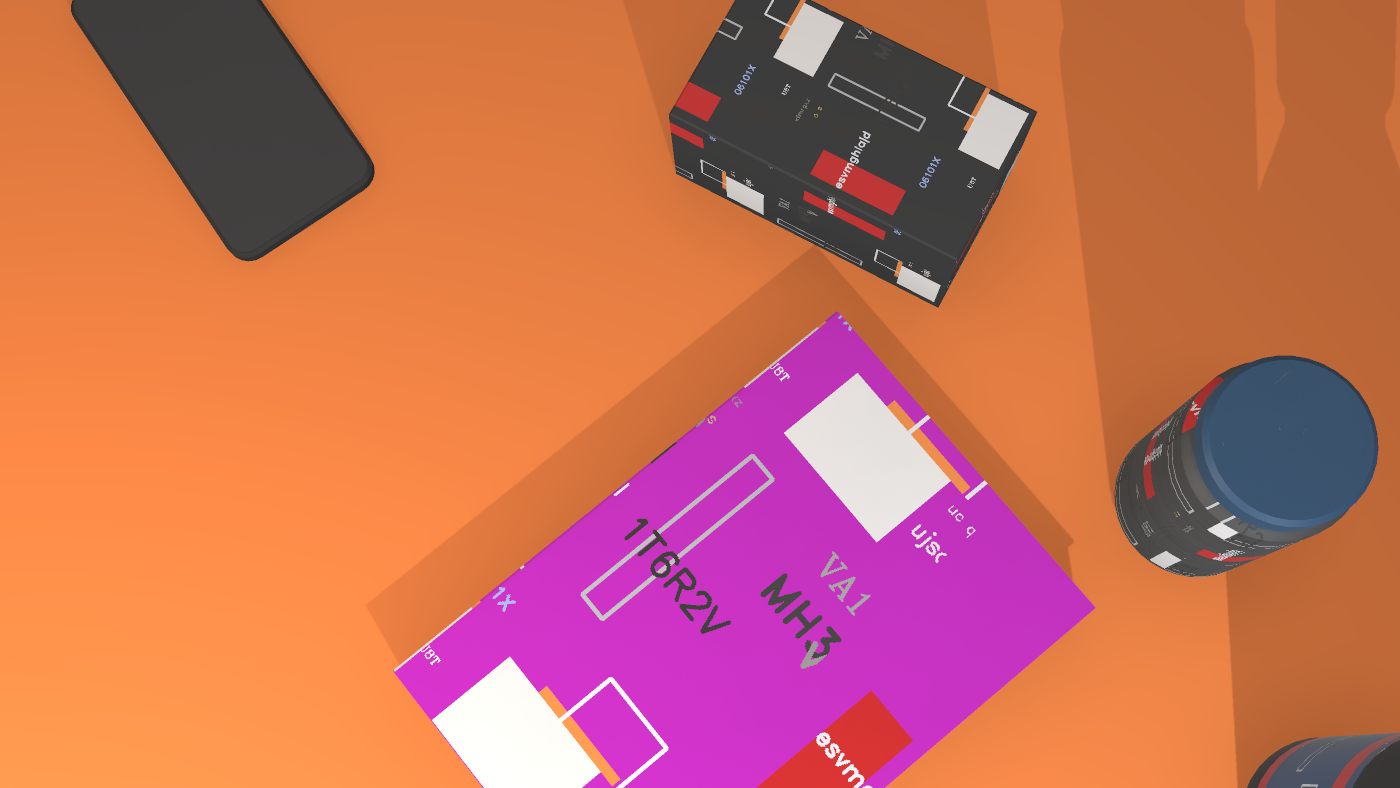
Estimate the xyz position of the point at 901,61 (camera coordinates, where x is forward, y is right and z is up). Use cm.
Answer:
(67.8, 7.8, 12.9)

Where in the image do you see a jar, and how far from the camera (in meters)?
(1247, 467), 0.574 meters

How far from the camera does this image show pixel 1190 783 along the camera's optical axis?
68.6 centimetres

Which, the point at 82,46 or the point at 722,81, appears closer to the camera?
the point at 722,81

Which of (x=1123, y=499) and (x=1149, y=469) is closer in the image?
(x=1149, y=469)

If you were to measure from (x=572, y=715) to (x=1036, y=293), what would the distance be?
0.849 feet

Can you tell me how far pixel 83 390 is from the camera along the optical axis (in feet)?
2.40

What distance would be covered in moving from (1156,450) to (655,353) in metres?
0.21

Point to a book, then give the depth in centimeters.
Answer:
(756, 603), 68.1 centimeters

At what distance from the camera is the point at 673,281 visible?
735 mm

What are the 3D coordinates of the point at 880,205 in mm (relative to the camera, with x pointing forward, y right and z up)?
(666, 69, 72)

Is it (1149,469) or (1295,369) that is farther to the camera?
(1149,469)

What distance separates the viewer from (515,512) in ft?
2.35

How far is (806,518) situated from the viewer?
68.8 centimetres

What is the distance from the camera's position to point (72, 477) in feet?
2.38

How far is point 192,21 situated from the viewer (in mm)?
757

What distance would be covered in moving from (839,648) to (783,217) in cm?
17.9

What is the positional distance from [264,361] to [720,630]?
0.738ft

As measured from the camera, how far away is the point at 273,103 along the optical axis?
2.455 ft
